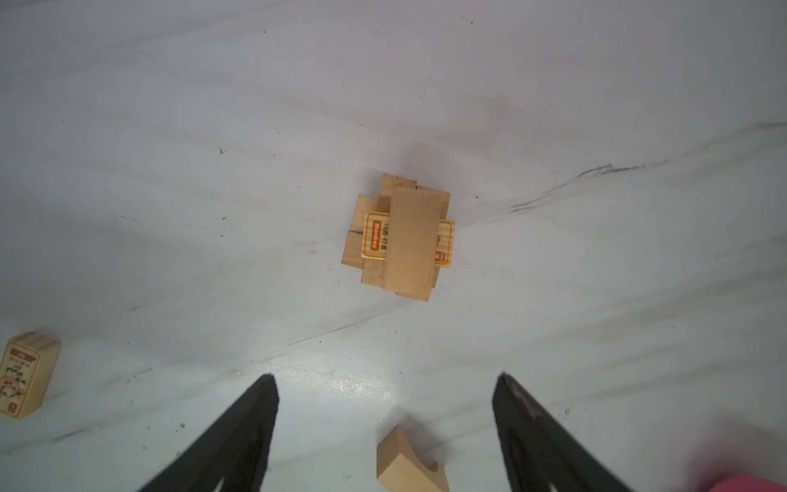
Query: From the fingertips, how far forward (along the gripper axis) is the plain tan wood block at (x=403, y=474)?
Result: The plain tan wood block at (x=403, y=474) is 0.054 m ahead.
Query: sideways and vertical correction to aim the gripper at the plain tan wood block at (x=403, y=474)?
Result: Move 0.017 m right and 0.174 m down to align with the plain tan wood block at (x=403, y=474).
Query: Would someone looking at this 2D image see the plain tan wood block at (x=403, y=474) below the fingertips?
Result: Yes.
